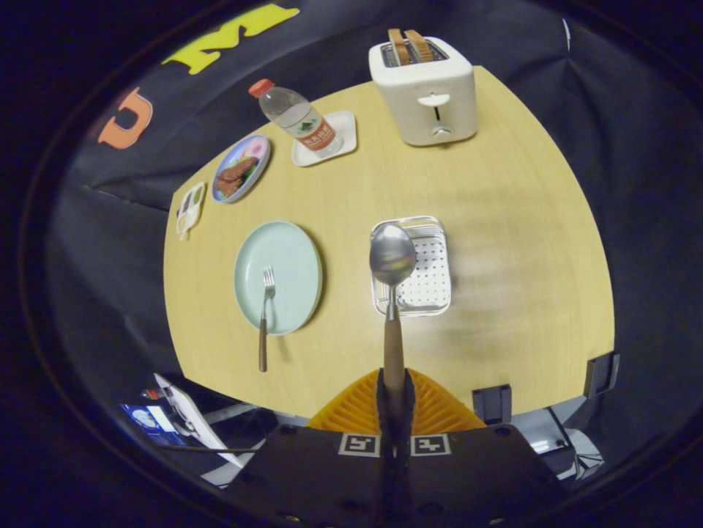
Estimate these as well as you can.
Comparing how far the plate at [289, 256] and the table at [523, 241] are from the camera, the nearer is the table.
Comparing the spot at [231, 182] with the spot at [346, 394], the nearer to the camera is the spot at [346, 394].
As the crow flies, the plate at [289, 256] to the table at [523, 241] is 34.8 cm.
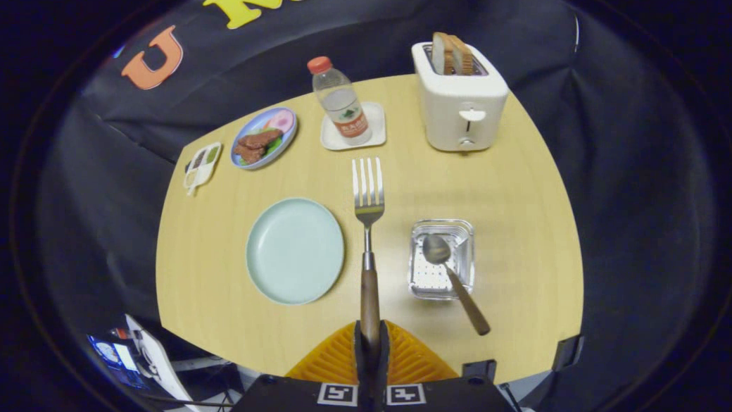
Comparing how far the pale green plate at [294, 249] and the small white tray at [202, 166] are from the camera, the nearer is the pale green plate.
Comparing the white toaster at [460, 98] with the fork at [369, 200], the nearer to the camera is the fork.
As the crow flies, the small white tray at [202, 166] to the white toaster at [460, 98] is 68.0 cm.
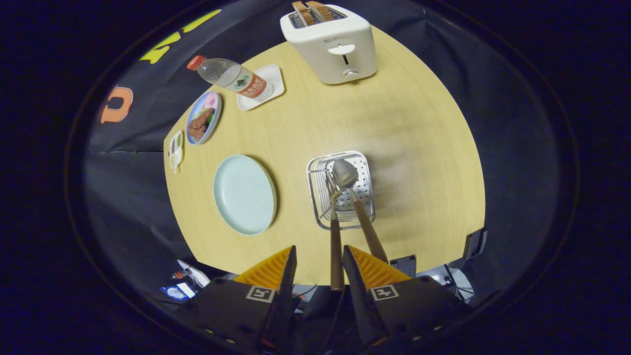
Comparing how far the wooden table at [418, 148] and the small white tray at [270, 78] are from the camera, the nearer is the wooden table.
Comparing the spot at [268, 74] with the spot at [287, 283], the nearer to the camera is the spot at [287, 283].
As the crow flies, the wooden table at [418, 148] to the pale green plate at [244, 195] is 37.5 cm.
